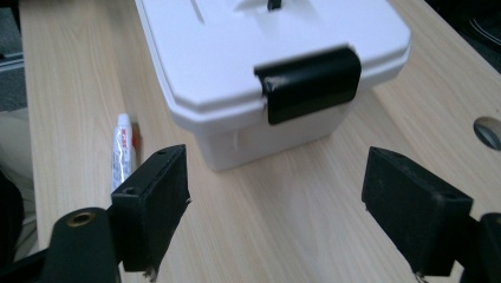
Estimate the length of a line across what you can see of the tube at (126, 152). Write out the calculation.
Actual size ≈ 2.1 cm
Edge pixels: (113, 152), (135, 153)
Size in the image = √((135 − 113)² + (153 − 152)²) = 22 px
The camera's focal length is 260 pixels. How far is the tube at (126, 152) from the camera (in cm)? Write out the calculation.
Depth = focal length × actual size / size in the image = 260 × 2.1 / 22 = 24.8 cm
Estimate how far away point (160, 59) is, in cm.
15.6
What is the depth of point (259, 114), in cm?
16.2
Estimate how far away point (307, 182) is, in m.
0.281
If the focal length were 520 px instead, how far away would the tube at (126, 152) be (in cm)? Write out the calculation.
Depth = focal length × actual size / size in the image = 520 × 2.1 / 22 = 49.6 cm
